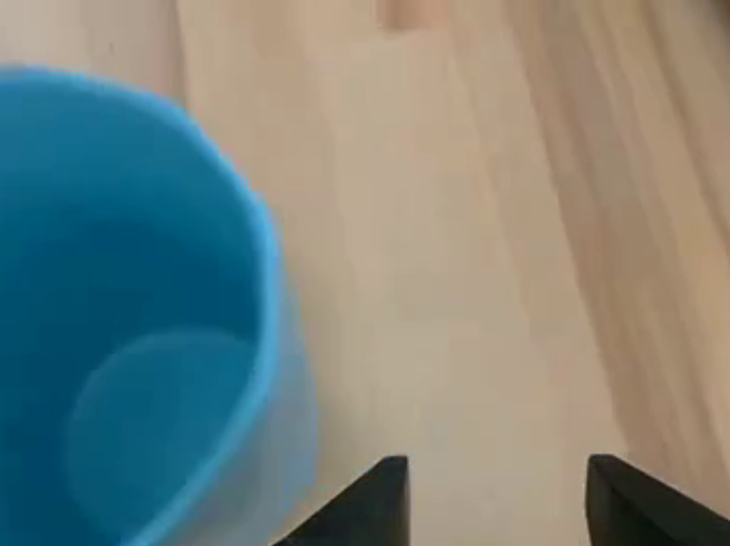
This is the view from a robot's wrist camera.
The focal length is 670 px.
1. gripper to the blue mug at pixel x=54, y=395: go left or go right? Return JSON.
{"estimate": "left"}
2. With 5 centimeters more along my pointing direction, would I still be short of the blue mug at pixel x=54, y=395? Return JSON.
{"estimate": true}
